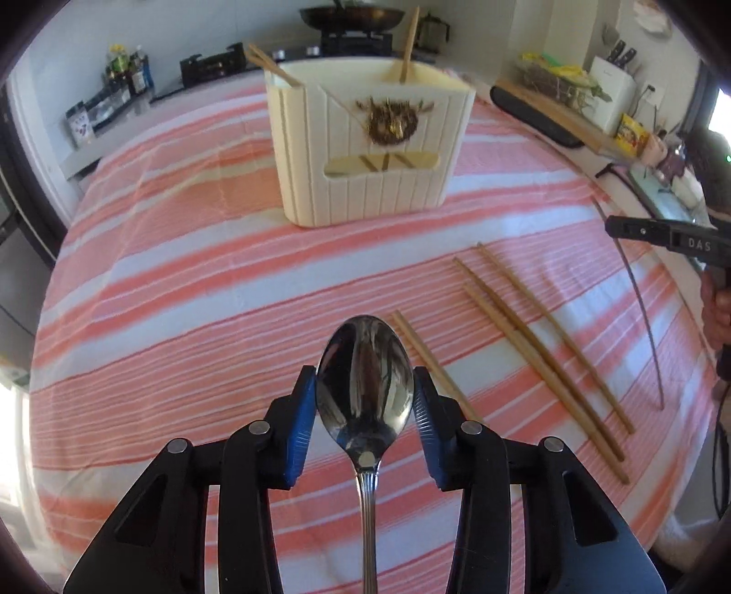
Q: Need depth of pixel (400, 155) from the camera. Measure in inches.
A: 8 in
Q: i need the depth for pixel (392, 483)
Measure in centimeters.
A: 13 cm
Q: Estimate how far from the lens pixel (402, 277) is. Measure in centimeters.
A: 21 cm
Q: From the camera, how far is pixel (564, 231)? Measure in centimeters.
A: 26 cm
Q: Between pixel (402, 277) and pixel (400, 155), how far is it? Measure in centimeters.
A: 9 cm
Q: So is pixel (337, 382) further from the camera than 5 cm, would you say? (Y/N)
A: Y
